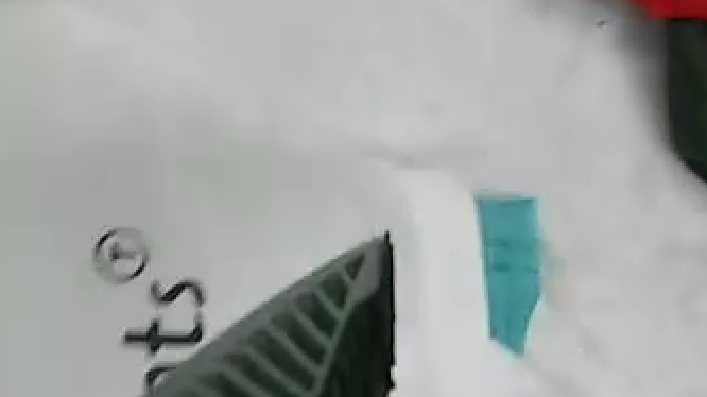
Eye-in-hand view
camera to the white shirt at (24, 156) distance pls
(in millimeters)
Somewhere near 272 mm.
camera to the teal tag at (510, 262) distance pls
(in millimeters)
Somewhere near 238 mm.
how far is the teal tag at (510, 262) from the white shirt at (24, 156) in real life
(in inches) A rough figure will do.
Roughly 6 in in a straight line.
